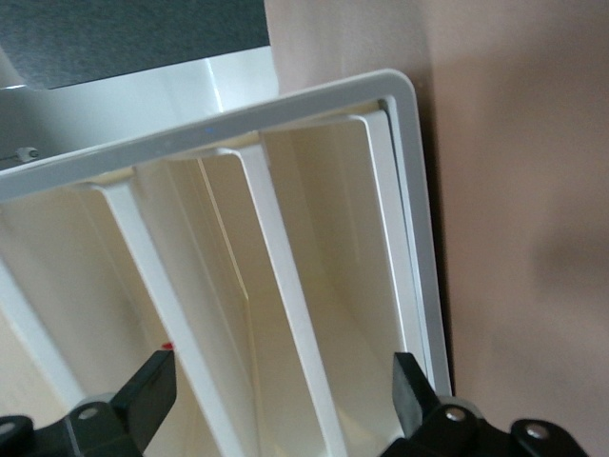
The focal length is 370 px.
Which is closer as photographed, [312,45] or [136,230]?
[136,230]

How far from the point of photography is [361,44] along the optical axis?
0.253 metres

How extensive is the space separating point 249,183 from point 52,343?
132 mm

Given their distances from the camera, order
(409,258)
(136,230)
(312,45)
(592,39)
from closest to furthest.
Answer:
(592,39), (136,230), (409,258), (312,45)

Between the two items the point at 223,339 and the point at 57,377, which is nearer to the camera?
the point at 57,377

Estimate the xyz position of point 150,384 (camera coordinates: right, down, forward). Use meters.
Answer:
(-0.054, 0.052, 0.127)

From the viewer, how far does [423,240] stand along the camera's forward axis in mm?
211

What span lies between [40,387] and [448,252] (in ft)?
0.980

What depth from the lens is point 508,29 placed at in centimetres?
13.0

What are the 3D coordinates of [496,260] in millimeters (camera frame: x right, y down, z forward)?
(88, 13, 171)

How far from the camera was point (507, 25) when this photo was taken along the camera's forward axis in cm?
13.0

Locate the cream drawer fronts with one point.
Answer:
(362, 287)

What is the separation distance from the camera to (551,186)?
5.09 inches

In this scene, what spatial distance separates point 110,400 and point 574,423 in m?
0.176

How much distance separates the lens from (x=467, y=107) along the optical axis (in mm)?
162

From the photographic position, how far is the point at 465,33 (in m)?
0.151

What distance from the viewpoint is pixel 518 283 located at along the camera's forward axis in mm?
160

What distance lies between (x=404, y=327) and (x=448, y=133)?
12.2 cm
